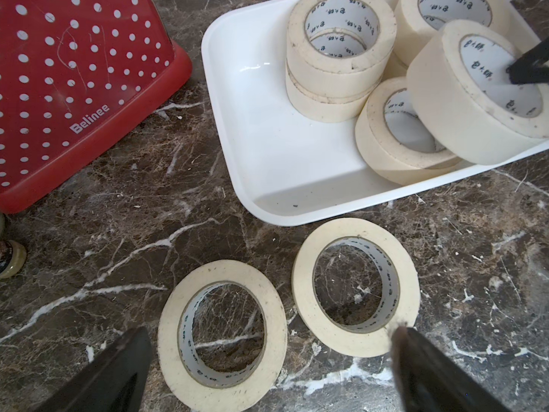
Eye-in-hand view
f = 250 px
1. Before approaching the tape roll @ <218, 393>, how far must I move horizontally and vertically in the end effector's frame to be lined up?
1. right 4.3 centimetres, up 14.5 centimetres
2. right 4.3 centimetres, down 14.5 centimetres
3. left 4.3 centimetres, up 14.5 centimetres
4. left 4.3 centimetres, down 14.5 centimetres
4. left 4.3 centimetres, down 14.5 centimetres
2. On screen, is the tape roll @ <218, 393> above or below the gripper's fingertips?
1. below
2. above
1. below
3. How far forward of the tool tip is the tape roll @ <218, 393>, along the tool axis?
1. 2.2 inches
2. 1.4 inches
1. 2.2 inches
